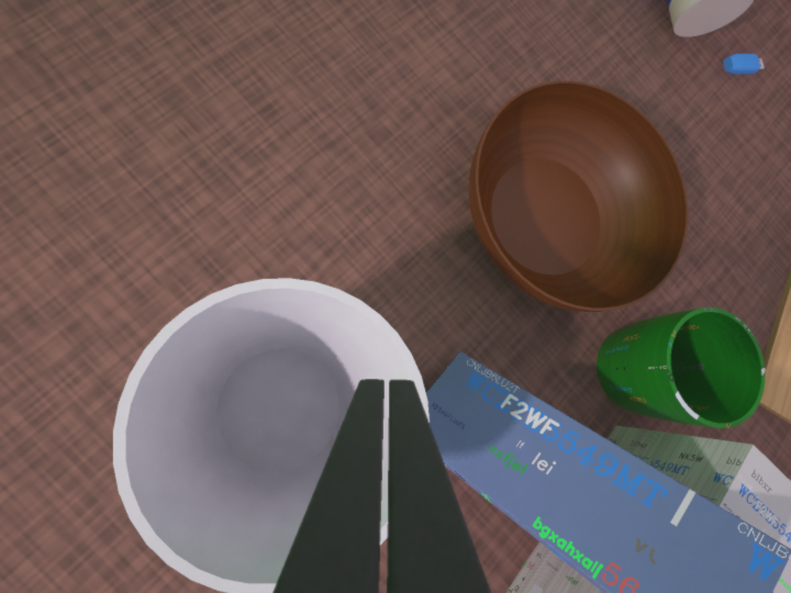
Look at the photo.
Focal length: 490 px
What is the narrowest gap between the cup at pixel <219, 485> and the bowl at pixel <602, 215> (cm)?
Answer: 8 centimetres.
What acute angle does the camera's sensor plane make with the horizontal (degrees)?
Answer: 17 degrees.
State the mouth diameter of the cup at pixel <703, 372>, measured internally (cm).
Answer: 5 centimetres.
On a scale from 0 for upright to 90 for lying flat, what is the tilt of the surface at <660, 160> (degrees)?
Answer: 8 degrees.
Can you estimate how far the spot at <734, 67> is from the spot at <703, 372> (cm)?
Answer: 22 centimetres.
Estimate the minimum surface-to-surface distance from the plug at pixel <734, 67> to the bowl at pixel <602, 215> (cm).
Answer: 13 centimetres.
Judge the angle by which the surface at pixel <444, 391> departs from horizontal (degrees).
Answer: 42 degrees.
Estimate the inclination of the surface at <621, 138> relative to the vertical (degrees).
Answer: 26 degrees.
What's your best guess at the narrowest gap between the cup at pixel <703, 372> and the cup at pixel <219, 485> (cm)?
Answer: 13 centimetres.
